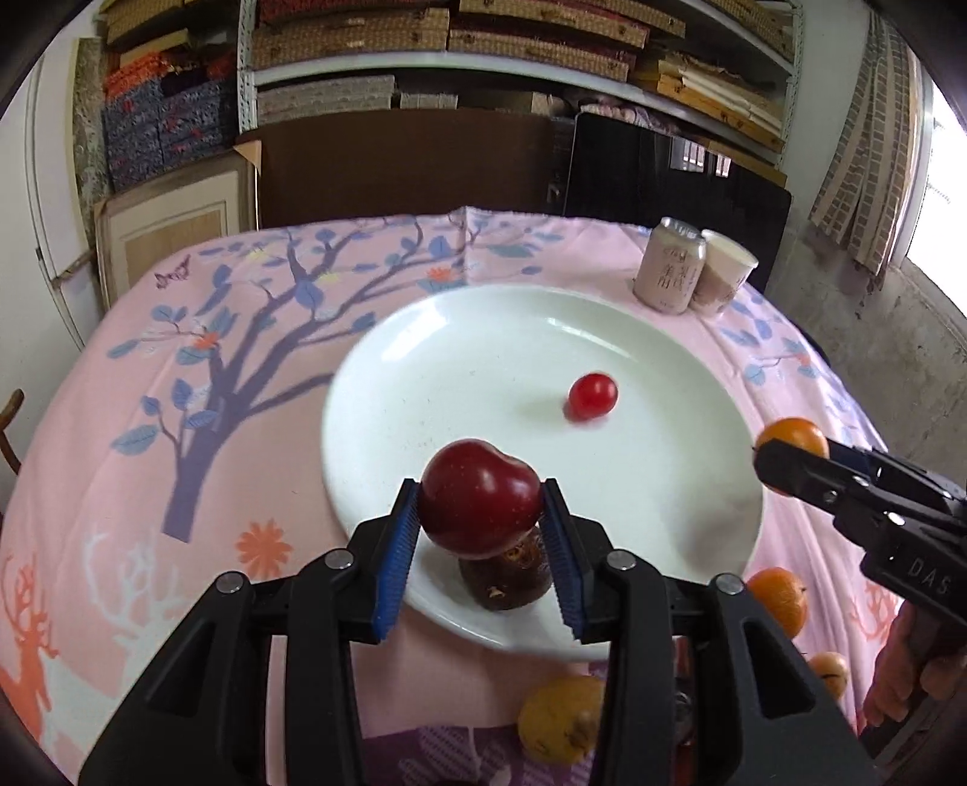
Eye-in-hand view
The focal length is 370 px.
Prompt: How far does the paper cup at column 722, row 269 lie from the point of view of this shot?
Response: 31.3cm

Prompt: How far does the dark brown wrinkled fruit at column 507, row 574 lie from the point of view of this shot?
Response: 13.3cm

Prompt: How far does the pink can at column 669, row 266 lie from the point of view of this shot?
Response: 31.8cm

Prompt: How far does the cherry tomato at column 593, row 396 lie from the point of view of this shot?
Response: 21.4cm

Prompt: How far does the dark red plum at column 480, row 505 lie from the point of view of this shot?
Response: 10.1cm

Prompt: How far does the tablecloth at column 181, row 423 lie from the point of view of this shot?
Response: 19.6cm

